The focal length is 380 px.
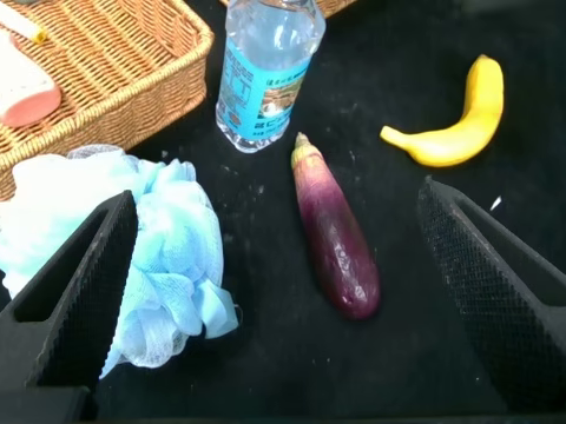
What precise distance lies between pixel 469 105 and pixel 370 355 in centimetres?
27.6

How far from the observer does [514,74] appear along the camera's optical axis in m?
0.480

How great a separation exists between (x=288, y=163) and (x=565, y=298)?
0.922 ft

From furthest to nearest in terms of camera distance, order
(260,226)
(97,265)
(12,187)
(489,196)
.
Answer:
(489,196), (260,226), (12,187), (97,265)

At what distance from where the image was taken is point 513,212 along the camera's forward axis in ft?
1.273

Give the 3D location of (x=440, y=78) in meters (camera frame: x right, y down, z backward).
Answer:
(0.177, -0.152, -0.449)

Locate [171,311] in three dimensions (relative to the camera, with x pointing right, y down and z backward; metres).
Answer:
(-0.059, 0.053, -0.197)

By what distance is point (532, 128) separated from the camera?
0.445 meters

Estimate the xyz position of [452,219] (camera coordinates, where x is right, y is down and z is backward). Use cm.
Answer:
(4.5, 0.2, -10.6)

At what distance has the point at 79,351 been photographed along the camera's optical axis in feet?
0.247

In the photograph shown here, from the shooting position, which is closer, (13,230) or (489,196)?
(13,230)

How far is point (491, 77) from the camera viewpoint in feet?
1.388

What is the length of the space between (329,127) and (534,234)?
0.716ft

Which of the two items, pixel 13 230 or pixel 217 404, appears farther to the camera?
pixel 217 404

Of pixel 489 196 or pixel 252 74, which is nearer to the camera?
pixel 252 74

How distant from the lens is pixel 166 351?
0.196m

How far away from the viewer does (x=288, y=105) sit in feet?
1.026

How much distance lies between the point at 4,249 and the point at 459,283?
7.69 inches

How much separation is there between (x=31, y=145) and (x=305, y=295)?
22.5cm

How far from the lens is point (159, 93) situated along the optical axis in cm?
30.1

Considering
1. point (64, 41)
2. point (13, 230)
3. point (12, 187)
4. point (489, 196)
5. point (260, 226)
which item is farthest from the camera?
point (489, 196)

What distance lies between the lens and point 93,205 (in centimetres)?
18.1

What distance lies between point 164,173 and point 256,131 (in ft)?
0.381
